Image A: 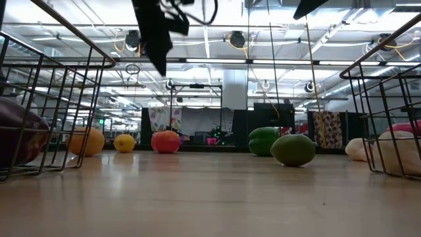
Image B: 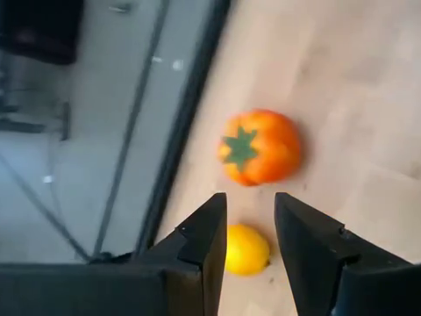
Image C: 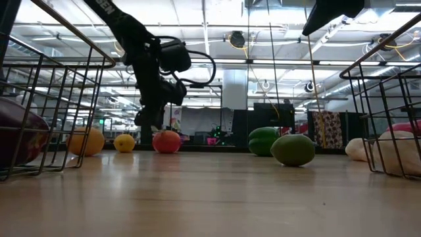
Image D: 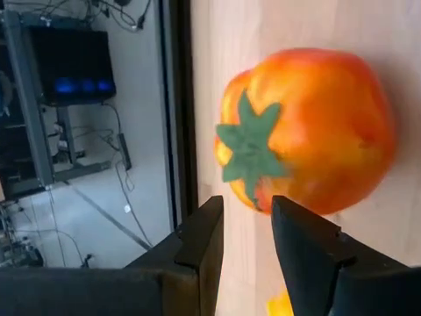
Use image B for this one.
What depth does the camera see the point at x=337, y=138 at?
0.27 meters or so.
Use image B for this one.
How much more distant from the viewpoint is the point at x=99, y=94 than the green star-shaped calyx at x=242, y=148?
Close to 1.72 meters.
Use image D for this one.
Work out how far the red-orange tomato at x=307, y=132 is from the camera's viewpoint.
The depth is 0.10 meters.
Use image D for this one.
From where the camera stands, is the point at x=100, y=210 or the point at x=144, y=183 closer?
The point at x=144, y=183 is in front.
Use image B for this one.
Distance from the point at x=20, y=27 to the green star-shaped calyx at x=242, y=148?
The distance is about 2.17 meters.
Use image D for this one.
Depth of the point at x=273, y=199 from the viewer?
0.10 meters, roughly.
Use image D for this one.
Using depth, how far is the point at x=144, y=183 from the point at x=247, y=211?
Just about 2.01 meters.
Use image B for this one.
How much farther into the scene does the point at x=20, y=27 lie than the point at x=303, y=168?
1.57 meters, approximately.
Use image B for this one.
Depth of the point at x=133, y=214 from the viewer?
About 1.79 meters from the camera.
